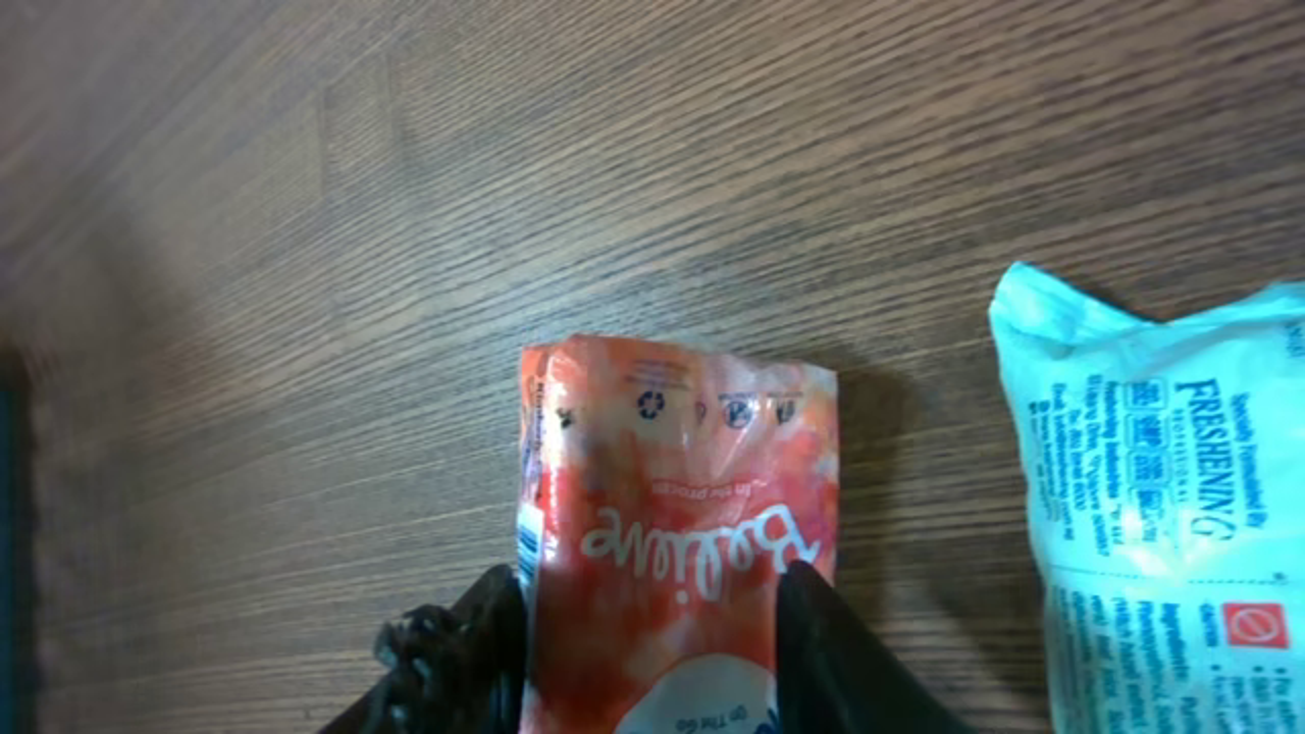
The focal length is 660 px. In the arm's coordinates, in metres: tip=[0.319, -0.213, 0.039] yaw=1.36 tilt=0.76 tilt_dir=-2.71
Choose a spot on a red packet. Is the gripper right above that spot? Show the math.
Red packet: pixel (682, 439)
Where the gripper would land: (647, 602)
Offset right in the picture ≈ 0.002 m
Offset up in the picture ≈ 0.023 m
Picture right, in the arm's axes = (cos(yaw), sin(yaw)) = (cos(1.36), sin(1.36)) = (0.209, 0.978)
Picture up, in the arm's axes = (-sin(yaw), cos(yaw)) = (-0.978, 0.209)
Move = offset right · picture right + offset up · picture up = 0.002 · (0.209, 0.978) + 0.023 · (-0.978, 0.209) = (-0.022, 0.007) m
New position = tip + move = (0.319, -0.213) + (-0.022, 0.007) = (0.297, -0.206) m
Length of the move = √((-0.022)² + 0.007²) = 0.023 m
Lined up (within 0.02 m)? 0.023 ≥ 0.02, so no
